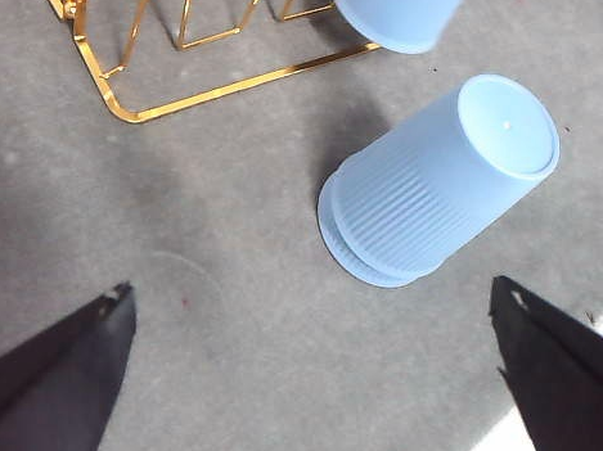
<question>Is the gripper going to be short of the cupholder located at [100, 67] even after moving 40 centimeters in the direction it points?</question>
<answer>No.</answer>
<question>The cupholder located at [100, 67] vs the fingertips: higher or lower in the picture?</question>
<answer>Higher.</answer>
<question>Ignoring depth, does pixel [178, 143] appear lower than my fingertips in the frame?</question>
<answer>No.</answer>
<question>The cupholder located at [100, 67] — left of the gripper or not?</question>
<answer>Yes.</answer>
